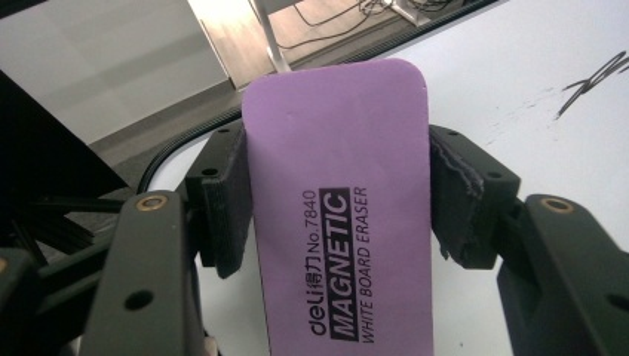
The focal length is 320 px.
Q: the camera and the purple magnetic whiteboard eraser @ (341, 215) more than 0.04m apart?
Options: Yes | No
A: Yes
Q: Measure the straight-line distance from the scribble @ (589, 79) to the purple magnetic whiteboard eraser @ (341, 215).
Options: 0.12m | 0.26m | 0.56m
A: 0.12m
Q: What is the depth value of the scribble @ (589, 79)?
Options: 0.13m | 0.19m
A: 0.13m
Q: Report the depth value at the point at (528, 119).
Options: 0.13m | 0.08m
A: 0.13m
Q: Which of these is closer to the viewer: the point at (341, 229) or the point at (137, 113)?
Options: the point at (137, 113) | the point at (341, 229)
A: the point at (341, 229)
Q: Say the depth of the point at (27, 107).
Options: 0.84m | 1.71m
A: 0.84m
Q: Guess how far the point at (404, 172) is from the lens.
Options: 0.32m | 0.05m | 0.17m | 0.09m
A: 0.09m
